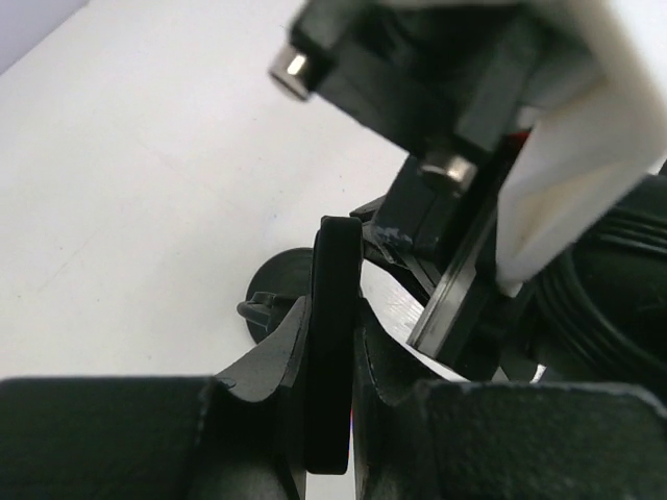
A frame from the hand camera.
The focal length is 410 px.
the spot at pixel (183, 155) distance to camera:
0.434 m
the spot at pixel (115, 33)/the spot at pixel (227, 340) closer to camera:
the spot at pixel (227, 340)
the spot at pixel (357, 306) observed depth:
0.125 m
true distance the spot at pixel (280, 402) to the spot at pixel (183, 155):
0.423 m
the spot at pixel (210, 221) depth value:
0.413 m
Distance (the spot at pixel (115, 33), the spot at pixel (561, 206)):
0.568 m
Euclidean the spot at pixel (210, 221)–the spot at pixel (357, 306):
0.322 m
